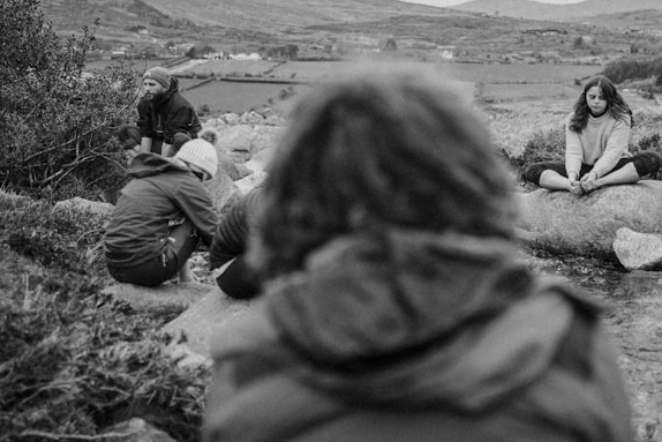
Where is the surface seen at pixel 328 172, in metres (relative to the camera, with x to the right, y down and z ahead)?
(0.00, -0.09, 1.26)

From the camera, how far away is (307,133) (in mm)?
1287

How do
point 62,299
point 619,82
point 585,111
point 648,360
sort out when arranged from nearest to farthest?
point 62,299 < point 648,360 < point 585,111 < point 619,82

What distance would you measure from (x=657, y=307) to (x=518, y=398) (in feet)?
19.9

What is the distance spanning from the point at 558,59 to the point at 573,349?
41.5m

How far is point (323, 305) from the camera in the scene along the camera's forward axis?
1.20 metres

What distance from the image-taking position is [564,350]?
1.27 m

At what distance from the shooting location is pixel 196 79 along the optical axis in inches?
1154

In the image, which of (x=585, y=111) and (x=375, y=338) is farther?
(x=585, y=111)

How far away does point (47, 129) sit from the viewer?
9211 mm

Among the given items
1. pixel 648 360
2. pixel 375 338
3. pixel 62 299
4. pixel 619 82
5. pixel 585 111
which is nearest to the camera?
pixel 375 338

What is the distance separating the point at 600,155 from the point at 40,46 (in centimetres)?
774

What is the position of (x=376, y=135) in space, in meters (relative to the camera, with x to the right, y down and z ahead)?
(0.08, -0.15, 1.23)

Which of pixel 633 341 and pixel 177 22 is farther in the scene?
pixel 177 22

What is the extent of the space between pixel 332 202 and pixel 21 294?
11.3 feet

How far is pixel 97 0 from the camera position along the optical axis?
61990 millimetres

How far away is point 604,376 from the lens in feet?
4.33

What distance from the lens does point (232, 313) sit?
5.28 meters

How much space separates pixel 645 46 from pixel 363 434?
4669 centimetres

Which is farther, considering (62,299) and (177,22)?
(177,22)

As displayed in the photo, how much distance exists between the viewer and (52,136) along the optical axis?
9.25 meters

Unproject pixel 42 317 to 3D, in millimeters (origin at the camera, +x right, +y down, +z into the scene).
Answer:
(-1493, 494, 3949)

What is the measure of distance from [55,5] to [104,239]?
5333 cm
